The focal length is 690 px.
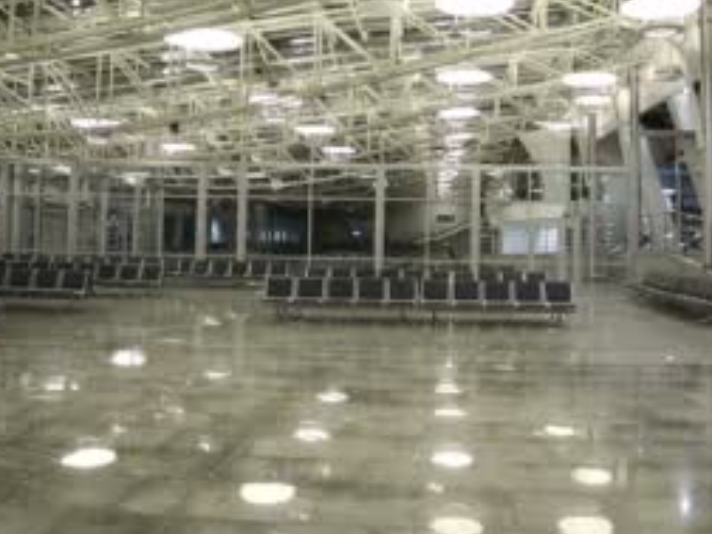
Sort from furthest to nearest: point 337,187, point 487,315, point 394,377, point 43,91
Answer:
1. point 337,187
2. point 43,91
3. point 487,315
4. point 394,377

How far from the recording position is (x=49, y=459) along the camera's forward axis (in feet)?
19.0

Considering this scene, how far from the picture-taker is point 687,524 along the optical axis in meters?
4.30

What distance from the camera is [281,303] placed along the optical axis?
15.4 meters

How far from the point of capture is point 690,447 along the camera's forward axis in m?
5.86

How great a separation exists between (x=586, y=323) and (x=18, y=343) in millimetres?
10429

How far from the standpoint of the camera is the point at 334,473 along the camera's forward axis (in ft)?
17.6

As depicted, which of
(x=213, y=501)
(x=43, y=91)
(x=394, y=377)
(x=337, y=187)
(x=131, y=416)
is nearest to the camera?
(x=213, y=501)

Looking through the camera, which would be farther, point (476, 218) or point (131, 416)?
point (476, 218)

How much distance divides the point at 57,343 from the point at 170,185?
74.4ft

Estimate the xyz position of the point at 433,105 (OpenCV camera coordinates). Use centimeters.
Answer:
(274, -562, 2342)

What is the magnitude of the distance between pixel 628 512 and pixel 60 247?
36.2 metres

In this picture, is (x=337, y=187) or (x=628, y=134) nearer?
(x=628, y=134)

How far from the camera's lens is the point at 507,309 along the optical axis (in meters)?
14.1

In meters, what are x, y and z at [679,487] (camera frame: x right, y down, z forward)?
(2.30, 1.54, 4.93)

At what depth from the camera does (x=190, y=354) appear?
10698mm

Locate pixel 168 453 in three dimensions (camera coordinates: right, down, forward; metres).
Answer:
(-1.47, 1.46, 5.91)

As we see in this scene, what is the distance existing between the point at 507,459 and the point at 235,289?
17626 mm

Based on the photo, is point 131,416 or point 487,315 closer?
point 131,416

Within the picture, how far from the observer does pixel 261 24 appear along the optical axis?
1677cm

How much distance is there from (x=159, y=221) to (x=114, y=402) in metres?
21.7

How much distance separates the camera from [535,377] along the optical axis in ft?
29.4

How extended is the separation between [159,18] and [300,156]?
3327 cm
